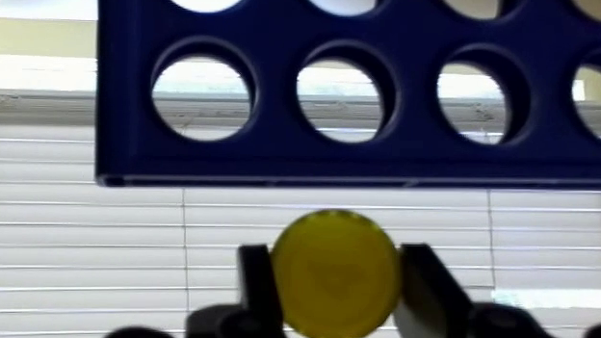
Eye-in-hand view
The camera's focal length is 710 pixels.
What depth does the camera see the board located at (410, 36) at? 17.7 cm
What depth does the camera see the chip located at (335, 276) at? 15.8 cm
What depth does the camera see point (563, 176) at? 18.1 cm
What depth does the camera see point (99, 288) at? 67.1 cm
